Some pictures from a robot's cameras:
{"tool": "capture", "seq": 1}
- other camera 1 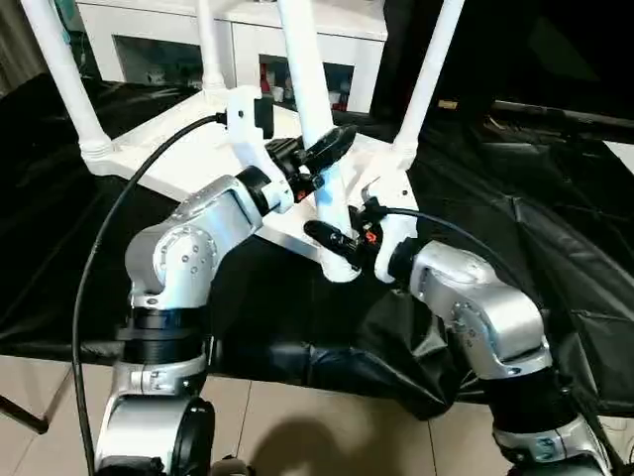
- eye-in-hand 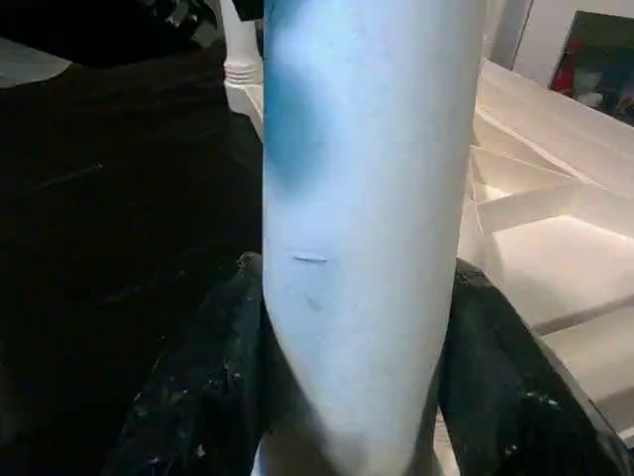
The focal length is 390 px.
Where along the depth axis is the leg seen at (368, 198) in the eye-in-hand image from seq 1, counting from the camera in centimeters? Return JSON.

{"result_cm": 6.5}

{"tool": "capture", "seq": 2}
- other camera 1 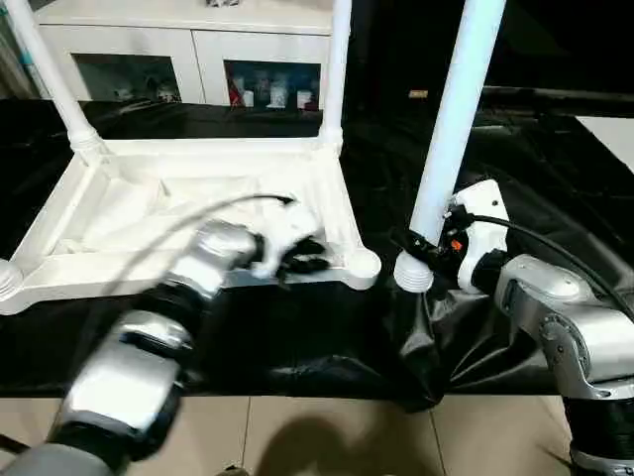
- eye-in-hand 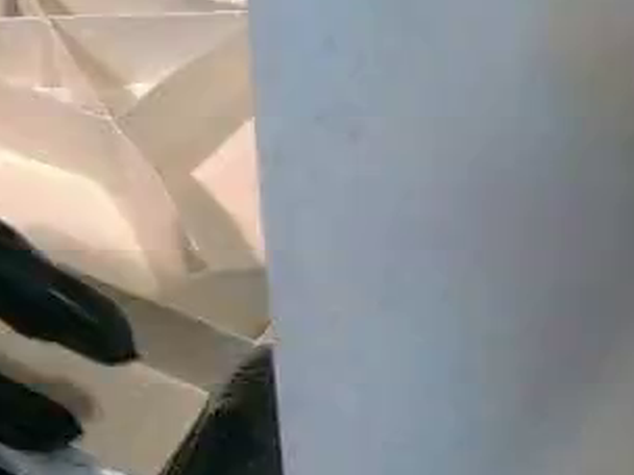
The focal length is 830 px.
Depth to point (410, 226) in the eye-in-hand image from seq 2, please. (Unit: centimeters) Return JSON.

{"result_cm": 5.0}

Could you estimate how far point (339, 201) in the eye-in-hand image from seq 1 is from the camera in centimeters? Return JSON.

{"result_cm": 6.6}

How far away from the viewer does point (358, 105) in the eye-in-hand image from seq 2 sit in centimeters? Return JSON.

{"result_cm": 4.9}

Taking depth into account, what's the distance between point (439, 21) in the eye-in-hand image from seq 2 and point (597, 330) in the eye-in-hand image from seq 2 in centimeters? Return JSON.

{"result_cm": 2.0}

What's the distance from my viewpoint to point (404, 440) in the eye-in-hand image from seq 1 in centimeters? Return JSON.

{"result_cm": 7.9}

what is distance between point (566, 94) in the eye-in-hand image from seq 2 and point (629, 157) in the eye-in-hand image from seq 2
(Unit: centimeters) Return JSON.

{"result_cm": 0.5}

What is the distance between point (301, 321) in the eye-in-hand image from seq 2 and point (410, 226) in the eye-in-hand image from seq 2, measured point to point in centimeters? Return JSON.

{"result_cm": 1.4}

